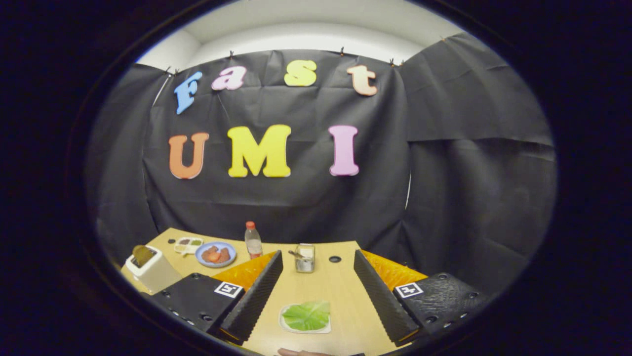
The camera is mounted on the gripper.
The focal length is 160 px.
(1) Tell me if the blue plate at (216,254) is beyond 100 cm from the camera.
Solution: No.
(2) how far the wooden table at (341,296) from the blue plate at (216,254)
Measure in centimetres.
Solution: 54.3 cm.
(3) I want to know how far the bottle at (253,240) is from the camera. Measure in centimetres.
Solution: 49.8 cm.
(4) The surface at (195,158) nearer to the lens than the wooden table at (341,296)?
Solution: No.
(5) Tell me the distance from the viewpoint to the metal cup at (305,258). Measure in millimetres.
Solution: 534 mm.
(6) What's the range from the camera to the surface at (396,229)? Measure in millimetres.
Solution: 891 mm.
